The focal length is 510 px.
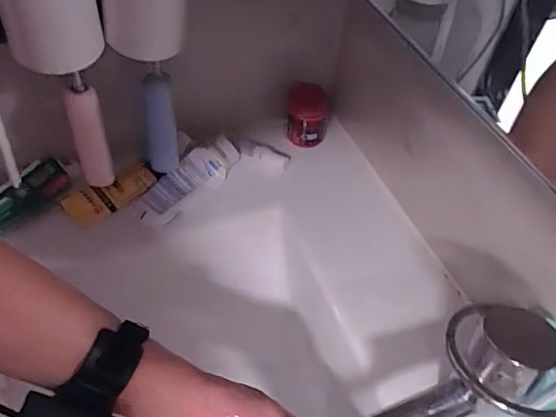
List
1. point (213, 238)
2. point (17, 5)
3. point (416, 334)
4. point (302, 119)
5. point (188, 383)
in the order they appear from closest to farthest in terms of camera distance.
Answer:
1. point (17, 5)
2. point (188, 383)
3. point (416, 334)
4. point (213, 238)
5. point (302, 119)

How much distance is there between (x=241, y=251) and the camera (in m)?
0.576

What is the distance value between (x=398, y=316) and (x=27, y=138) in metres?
0.465

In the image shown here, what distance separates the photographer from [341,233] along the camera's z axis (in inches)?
23.05

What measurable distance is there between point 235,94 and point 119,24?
268 mm

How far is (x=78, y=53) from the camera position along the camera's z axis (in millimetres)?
365

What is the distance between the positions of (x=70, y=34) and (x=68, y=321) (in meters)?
0.204

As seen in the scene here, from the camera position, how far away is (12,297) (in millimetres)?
352

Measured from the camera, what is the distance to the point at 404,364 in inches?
19.31

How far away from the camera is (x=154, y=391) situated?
38.3cm

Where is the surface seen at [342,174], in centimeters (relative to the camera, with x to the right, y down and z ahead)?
(7.9, -4.2, 63.6)

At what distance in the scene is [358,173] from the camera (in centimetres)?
63.4

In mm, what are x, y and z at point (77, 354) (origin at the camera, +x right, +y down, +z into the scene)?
(-146, 106, 369)

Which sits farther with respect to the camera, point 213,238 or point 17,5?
point 213,238

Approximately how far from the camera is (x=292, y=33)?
59.0 cm

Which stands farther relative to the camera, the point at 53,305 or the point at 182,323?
the point at 182,323

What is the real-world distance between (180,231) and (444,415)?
1.074ft

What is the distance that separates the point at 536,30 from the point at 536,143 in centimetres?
30.0

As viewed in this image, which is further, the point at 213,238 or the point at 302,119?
the point at 302,119

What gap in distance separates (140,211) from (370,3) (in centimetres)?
33.4

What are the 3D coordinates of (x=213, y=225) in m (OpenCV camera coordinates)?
(-0.072, 0.019, 0.575)

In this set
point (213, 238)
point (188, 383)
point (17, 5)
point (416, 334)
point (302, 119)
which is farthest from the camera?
point (302, 119)

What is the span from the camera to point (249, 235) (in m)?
0.577
